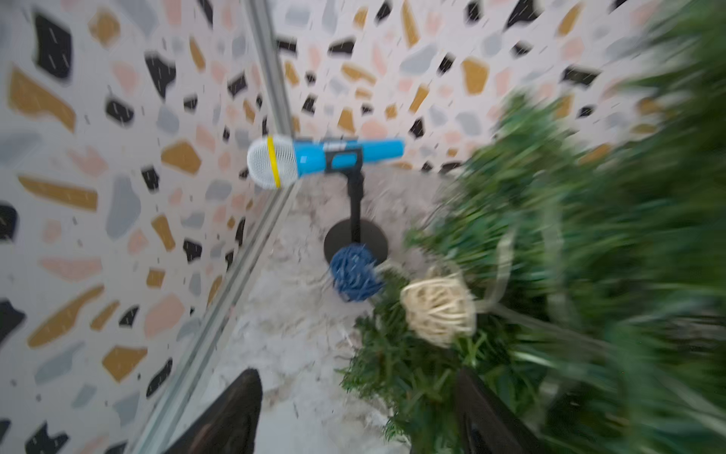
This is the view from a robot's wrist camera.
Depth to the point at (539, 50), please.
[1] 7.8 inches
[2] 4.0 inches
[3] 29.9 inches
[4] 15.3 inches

[4] 15.3 inches

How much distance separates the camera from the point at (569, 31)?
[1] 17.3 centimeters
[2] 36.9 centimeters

[2] 36.9 centimeters

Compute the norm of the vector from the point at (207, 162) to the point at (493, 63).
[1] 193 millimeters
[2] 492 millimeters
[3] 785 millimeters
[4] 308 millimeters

[2] 492 millimeters

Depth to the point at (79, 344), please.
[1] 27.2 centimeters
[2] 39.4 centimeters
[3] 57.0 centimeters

[1] 27.2 centimeters

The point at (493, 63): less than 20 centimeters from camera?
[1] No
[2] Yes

[1] No

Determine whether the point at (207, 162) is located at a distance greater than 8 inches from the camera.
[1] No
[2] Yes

[2] Yes

